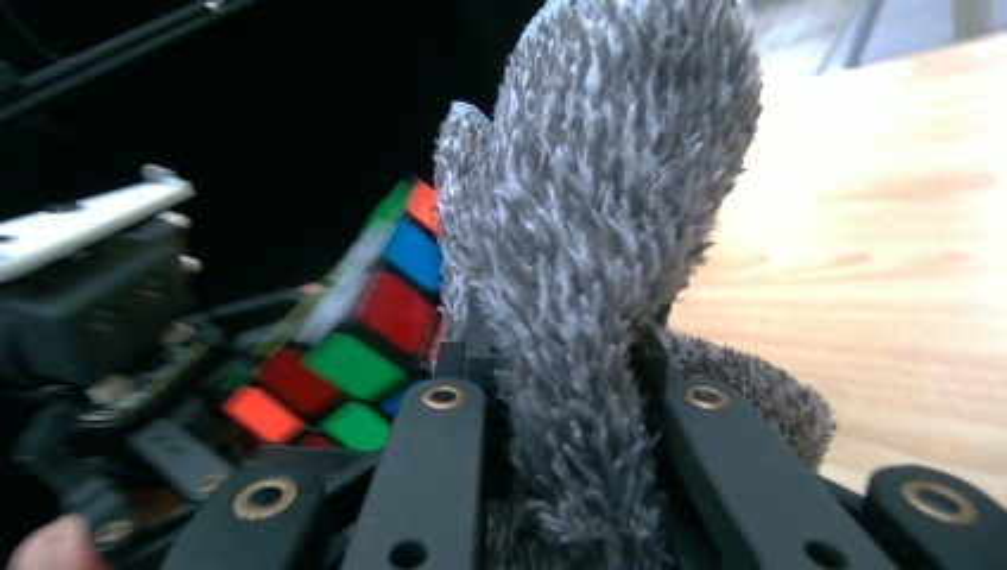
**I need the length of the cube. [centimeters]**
1.7 centimeters

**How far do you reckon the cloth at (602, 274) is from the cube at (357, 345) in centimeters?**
5.8 centimeters

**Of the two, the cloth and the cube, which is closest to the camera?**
the cloth

